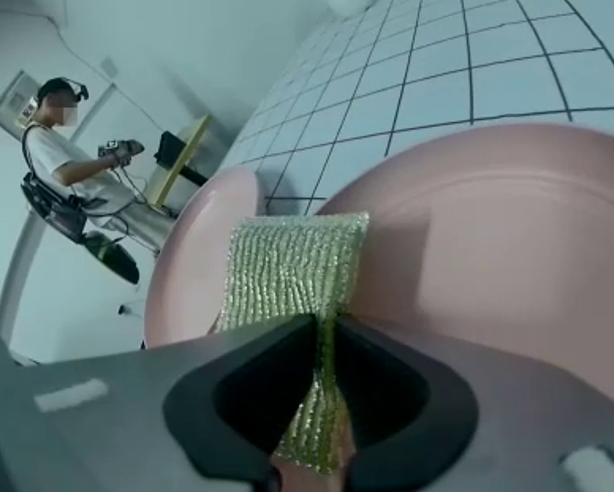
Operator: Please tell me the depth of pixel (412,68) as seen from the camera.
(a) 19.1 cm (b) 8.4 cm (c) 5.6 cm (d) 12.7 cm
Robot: (a)
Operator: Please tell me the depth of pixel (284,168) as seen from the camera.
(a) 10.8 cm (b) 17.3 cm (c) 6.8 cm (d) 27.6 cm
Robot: (d)
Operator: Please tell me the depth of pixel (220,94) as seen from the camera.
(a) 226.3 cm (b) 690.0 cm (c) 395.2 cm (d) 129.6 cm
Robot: (d)
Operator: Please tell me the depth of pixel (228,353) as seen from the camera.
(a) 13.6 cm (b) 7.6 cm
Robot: (b)
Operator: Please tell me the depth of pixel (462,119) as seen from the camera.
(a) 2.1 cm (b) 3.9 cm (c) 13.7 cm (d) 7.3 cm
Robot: (c)
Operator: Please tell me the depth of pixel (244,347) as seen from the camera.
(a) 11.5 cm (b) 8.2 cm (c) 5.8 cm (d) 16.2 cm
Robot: (b)
